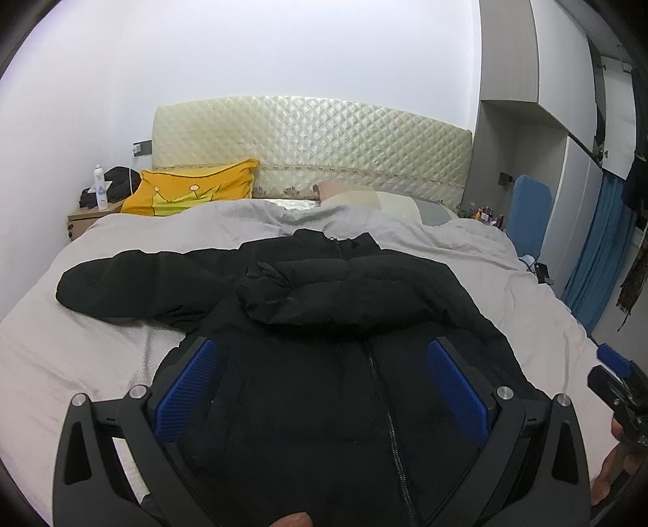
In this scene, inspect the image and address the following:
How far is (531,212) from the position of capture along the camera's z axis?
0.829 metres

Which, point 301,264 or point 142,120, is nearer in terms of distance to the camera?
point 301,264

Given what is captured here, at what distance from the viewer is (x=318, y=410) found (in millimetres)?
225

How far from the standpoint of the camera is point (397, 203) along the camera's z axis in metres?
0.917

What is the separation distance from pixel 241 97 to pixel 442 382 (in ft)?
3.976

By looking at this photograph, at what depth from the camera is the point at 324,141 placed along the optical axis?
1.028 meters

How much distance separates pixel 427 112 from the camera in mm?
1028

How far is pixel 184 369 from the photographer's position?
8.0cm

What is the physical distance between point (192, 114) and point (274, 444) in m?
1.256

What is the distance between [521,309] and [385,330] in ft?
1.493

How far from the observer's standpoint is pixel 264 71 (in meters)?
0.879

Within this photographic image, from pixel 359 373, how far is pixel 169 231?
613 millimetres

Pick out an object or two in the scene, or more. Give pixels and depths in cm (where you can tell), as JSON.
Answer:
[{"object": "bed", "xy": [101, 344]}, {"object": "white bottle", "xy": [99, 186]}, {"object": "headboard", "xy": [316, 138], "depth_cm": 101.8}]

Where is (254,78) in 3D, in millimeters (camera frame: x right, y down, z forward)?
(-320, -890, 889)

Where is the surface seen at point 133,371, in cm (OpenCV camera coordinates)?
(-27.0, 14.9, 25.2)

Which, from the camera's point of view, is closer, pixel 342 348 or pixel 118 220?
pixel 342 348

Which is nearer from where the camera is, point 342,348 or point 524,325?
point 342,348

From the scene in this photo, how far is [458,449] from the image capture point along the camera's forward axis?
0.573 feet
